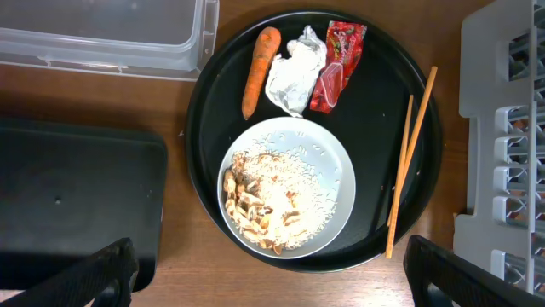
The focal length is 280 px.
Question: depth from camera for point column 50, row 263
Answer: ~34.2 centimeters

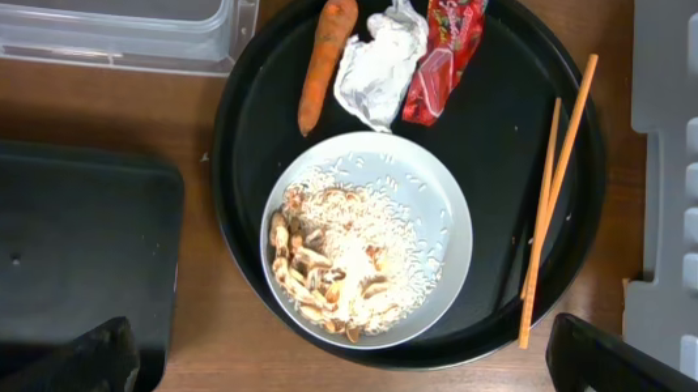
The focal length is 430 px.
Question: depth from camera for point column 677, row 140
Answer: ~39.3 centimeters

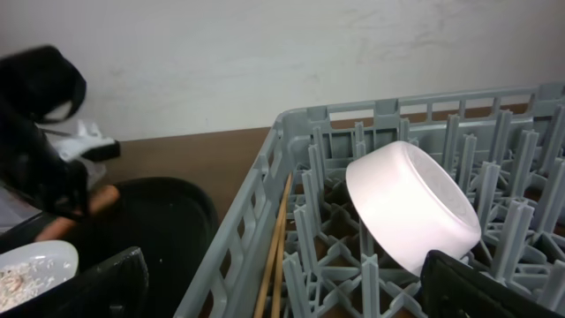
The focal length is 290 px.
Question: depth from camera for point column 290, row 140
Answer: ~43.4 centimeters

